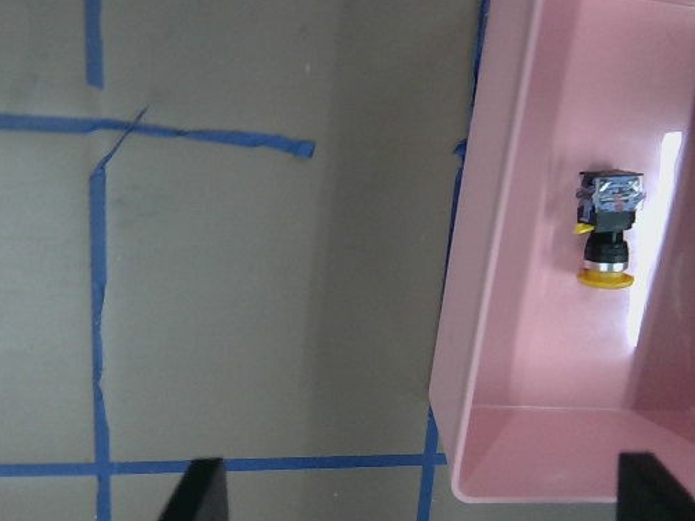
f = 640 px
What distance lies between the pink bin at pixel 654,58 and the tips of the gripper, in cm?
37.1
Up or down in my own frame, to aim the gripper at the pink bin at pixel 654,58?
up
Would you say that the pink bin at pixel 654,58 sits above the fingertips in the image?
yes
